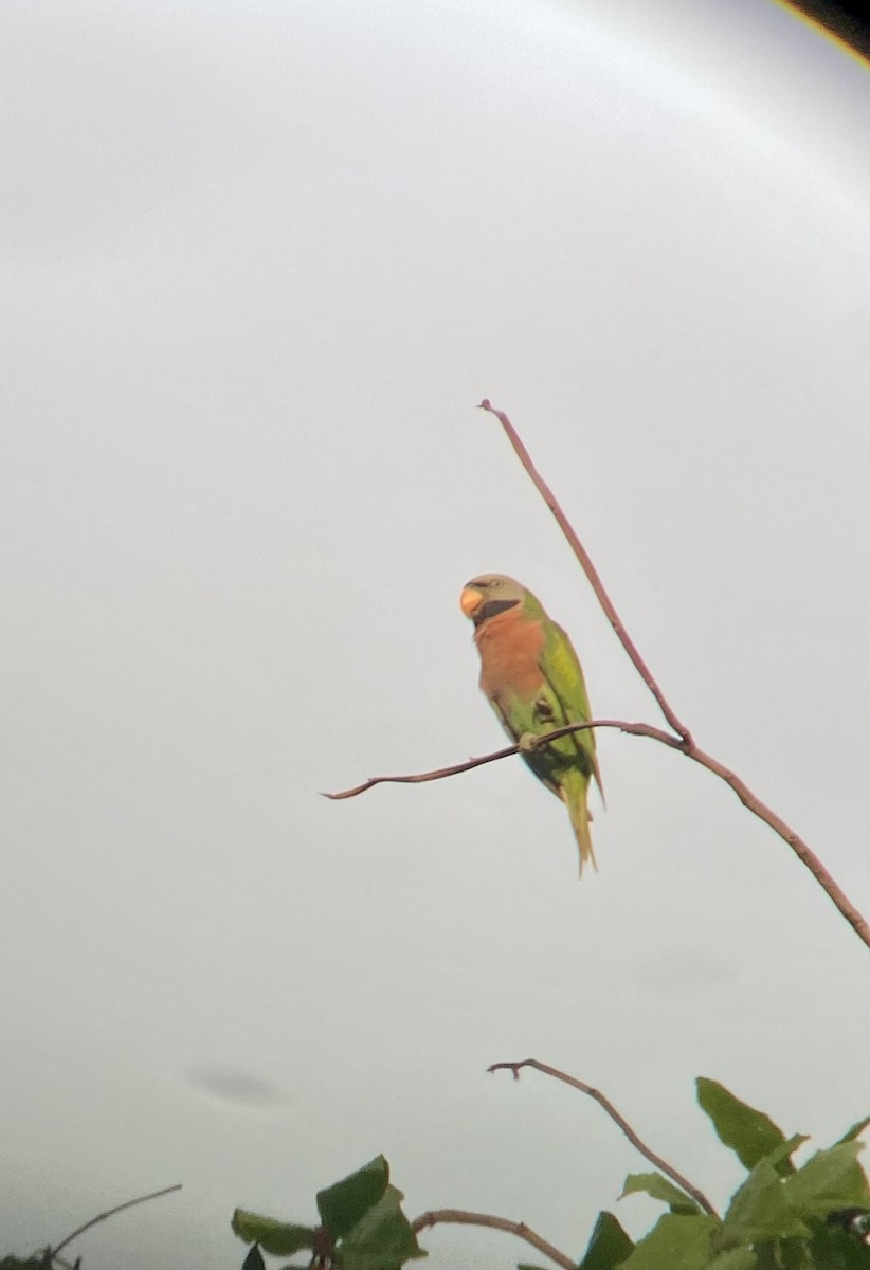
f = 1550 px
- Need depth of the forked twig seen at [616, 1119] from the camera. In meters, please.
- 1.30 m
